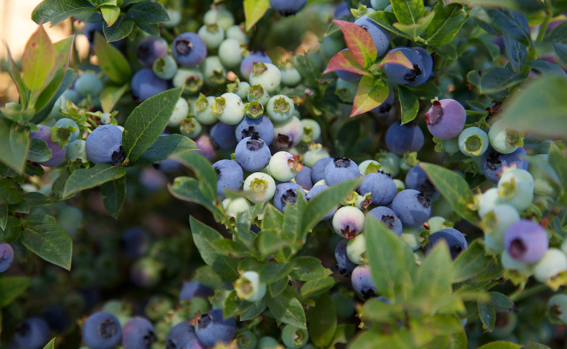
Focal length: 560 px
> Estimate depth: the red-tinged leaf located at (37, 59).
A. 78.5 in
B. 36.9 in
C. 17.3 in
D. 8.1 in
D
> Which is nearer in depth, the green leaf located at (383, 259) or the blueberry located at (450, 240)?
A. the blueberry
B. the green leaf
B
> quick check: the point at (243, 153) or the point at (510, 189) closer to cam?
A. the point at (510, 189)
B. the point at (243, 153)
A
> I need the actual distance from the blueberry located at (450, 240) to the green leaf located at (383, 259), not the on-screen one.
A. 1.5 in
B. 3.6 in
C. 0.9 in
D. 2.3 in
D
